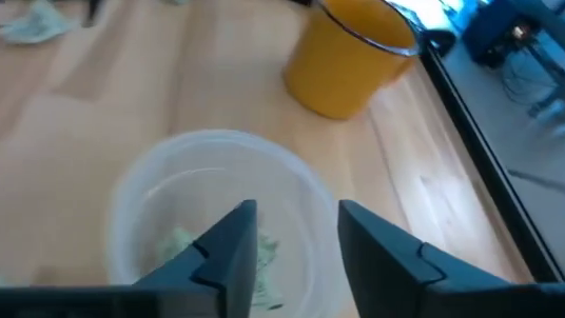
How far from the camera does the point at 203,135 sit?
169 millimetres

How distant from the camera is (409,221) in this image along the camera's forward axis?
0.312 meters

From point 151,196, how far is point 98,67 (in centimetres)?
17.9

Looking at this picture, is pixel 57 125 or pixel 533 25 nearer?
pixel 57 125

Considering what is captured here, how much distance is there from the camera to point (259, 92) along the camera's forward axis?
0.342 m

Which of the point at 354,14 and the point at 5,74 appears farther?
the point at 354,14

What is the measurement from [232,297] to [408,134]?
0.368 metres

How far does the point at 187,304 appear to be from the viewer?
0.142 ft

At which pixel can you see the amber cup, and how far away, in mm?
[351, 48], 292 mm

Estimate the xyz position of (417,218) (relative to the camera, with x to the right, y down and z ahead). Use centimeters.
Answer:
(12.4, 5.5, 31.8)

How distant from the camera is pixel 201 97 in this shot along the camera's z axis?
305 mm

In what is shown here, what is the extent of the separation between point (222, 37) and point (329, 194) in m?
0.264

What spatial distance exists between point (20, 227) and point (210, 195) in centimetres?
10.8

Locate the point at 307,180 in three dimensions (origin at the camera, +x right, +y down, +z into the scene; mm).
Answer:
(13, 11, 178)

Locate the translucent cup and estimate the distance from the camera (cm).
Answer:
[191,196], 18.9 cm

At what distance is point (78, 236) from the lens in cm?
19.7

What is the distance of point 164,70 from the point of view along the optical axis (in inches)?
12.13

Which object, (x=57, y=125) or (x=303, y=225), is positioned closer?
(x=303, y=225)

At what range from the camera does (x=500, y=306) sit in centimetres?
4.3
